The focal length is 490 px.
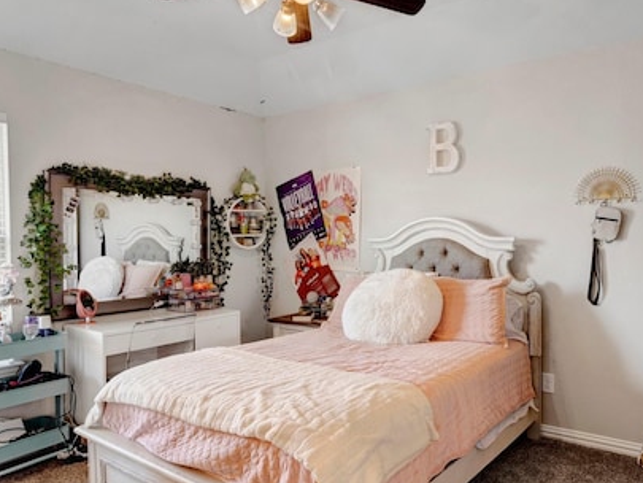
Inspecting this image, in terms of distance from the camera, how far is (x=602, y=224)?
2734 millimetres

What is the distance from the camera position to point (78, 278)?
3479 millimetres

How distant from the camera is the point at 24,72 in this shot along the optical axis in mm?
3260

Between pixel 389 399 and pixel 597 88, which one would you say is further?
pixel 597 88

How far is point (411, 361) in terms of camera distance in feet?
7.65

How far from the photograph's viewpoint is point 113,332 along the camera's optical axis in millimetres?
3156

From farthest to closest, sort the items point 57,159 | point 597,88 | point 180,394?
point 57,159, point 597,88, point 180,394

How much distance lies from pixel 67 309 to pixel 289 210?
75.0 inches

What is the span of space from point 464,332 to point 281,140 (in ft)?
8.65

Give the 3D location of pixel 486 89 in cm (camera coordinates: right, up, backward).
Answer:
(114, 104, -326)

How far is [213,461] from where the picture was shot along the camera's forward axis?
5.70 ft

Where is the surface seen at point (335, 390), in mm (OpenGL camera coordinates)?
(61, -577, -1874)

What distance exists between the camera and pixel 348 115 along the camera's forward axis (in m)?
4.06

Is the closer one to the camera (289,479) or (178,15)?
(289,479)

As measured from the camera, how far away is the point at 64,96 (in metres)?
3.43

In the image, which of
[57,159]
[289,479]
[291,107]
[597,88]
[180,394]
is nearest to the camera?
[289,479]

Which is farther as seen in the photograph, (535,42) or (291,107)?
(291,107)

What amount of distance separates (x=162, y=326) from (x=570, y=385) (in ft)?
8.96

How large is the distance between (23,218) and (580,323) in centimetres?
353

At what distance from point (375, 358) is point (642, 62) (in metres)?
2.29

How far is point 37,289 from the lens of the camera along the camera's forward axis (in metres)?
3.30

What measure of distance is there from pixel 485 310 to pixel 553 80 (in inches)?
60.9

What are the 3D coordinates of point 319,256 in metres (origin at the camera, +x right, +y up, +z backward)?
(0.00, -0.13, -4.26)
